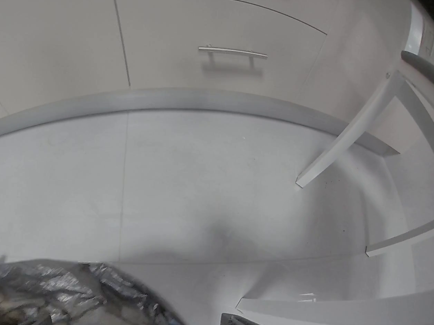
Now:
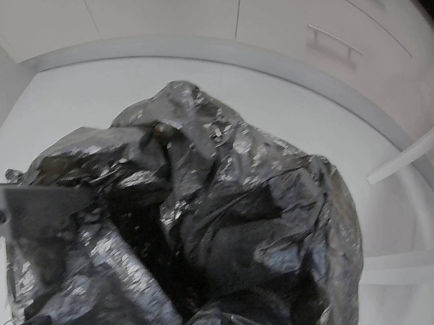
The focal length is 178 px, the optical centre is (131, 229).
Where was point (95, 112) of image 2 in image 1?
[16, 192]
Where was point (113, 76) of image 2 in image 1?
[29, 148]
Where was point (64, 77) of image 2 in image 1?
out of view
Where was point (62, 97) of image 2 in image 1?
out of view
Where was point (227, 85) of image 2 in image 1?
[134, 134]
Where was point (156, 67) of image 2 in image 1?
[67, 130]
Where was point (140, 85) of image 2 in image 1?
[53, 154]
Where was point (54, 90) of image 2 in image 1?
out of view
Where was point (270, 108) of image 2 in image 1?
[180, 146]
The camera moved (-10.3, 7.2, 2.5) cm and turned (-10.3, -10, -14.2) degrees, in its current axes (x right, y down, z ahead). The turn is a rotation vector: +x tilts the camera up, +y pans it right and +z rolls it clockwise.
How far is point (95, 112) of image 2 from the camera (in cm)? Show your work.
Match in image 1: (16, 192)
Lens distortion: too large to triangulate
Depth by eye ≈ 44.2 cm
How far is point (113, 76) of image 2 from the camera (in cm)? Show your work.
Match in image 1: (29, 148)
Lens distortion: too large to triangulate
Depth by eye ≈ 45.7 cm
